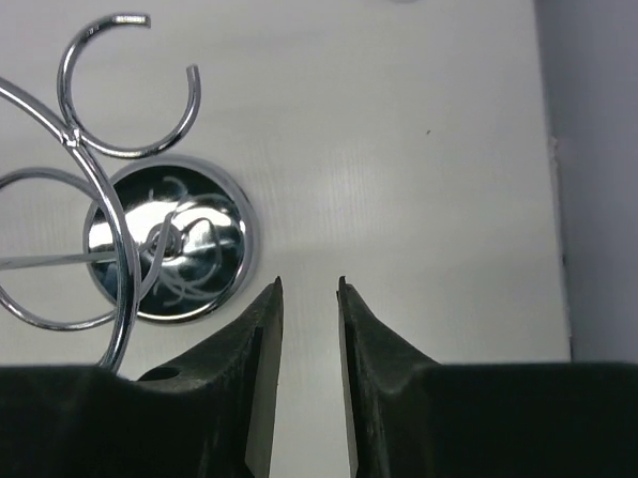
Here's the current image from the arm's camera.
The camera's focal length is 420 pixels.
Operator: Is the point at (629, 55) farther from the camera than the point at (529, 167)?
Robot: No.
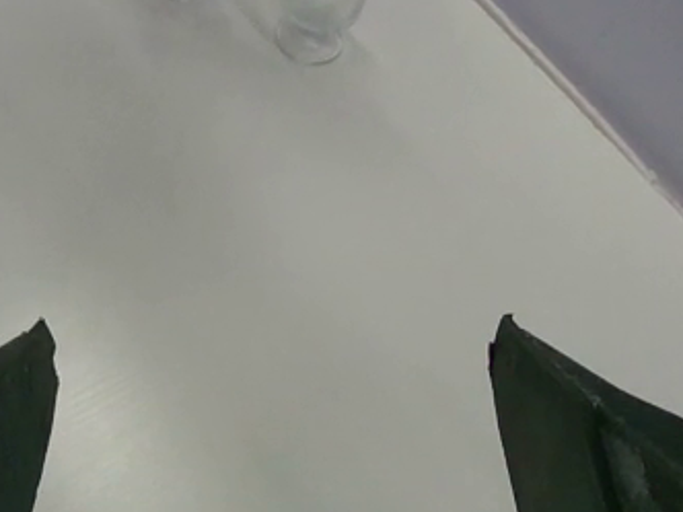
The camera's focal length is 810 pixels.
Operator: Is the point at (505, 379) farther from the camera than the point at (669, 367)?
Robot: No.
